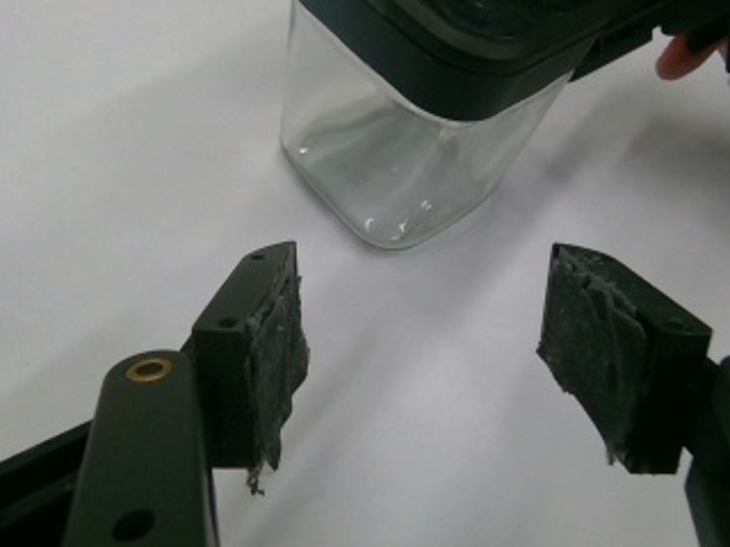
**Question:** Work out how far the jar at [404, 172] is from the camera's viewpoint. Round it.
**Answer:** ~17 centimetres

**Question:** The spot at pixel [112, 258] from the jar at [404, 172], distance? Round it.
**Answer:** ~10 centimetres

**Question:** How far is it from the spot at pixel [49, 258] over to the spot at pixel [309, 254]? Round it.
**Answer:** ~8 centimetres

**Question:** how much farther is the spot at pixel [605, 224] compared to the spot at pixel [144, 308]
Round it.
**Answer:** ~6 centimetres

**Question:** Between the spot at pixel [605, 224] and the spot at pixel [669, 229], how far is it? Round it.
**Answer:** ~3 centimetres

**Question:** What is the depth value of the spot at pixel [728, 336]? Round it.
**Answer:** ~19 centimetres

